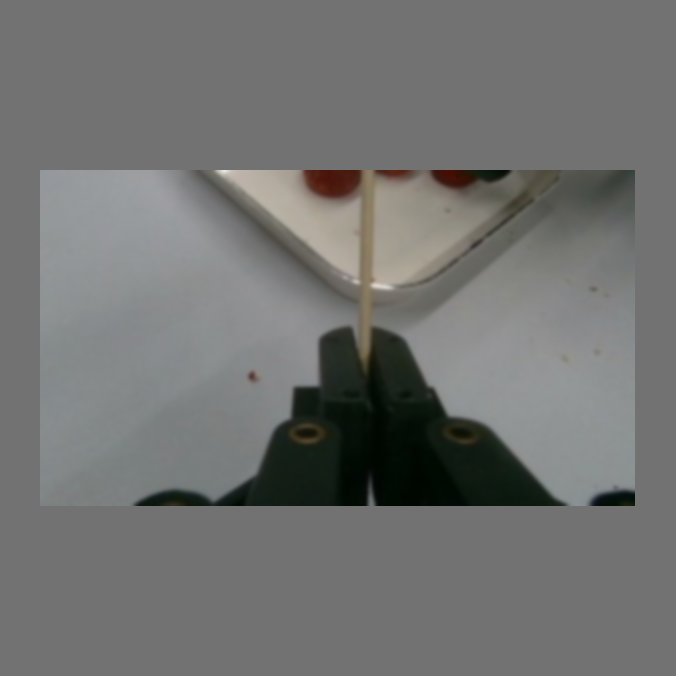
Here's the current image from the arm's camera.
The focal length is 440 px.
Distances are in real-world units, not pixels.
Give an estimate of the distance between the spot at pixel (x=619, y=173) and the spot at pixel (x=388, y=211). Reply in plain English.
Roughly 15.1 cm in a straight line.
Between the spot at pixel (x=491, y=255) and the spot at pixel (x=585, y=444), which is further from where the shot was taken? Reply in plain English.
The spot at pixel (x=491, y=255) is the farther one.
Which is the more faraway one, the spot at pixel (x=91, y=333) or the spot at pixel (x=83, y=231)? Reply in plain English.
The spot at pixel (x=83, y=231).
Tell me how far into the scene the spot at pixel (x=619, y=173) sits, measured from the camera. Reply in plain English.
25.6 cm or so.
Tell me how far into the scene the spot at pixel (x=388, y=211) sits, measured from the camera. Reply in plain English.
Somewhere near 20.4 cm.
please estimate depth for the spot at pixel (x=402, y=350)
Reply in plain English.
Approximately 9.2 cm.
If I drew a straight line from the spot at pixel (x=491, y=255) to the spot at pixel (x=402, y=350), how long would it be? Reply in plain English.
I get 13.0 cm.
